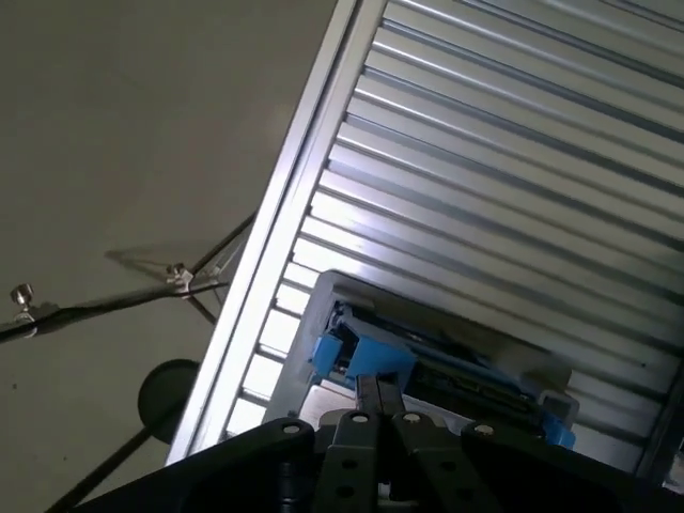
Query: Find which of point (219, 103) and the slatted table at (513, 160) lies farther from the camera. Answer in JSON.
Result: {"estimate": "point (219, 103)"}
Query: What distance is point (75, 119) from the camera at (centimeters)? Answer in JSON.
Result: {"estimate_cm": 122.9}
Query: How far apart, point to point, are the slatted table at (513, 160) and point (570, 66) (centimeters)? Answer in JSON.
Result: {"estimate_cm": 8.9}
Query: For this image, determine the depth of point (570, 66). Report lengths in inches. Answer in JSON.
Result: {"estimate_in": 13.4}
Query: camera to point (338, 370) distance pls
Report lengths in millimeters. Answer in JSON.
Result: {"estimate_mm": 195}
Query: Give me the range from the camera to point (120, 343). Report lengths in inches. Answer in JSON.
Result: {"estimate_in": 46.3}
